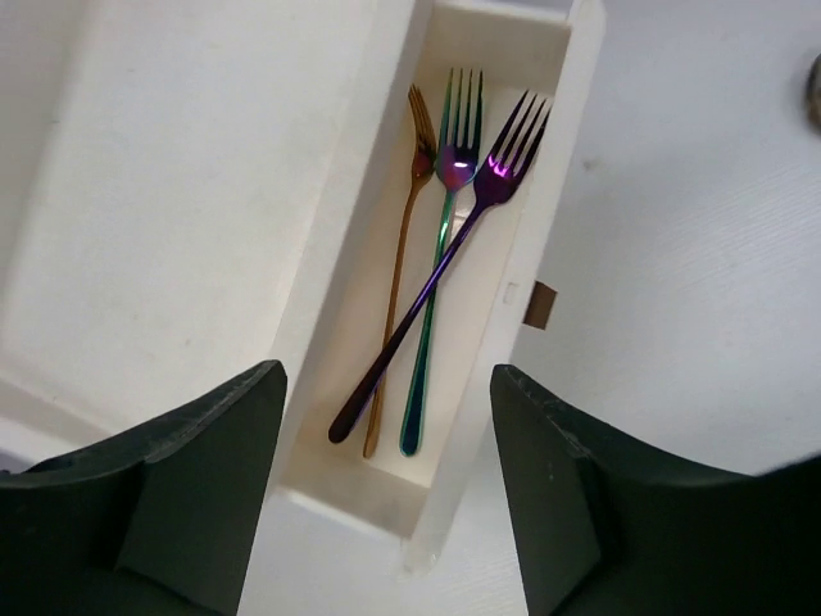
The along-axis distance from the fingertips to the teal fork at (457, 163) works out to 0.149 metres.
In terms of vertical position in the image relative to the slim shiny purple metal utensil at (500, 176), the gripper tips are further down.
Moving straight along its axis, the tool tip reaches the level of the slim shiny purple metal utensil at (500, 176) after 0.137 metres.
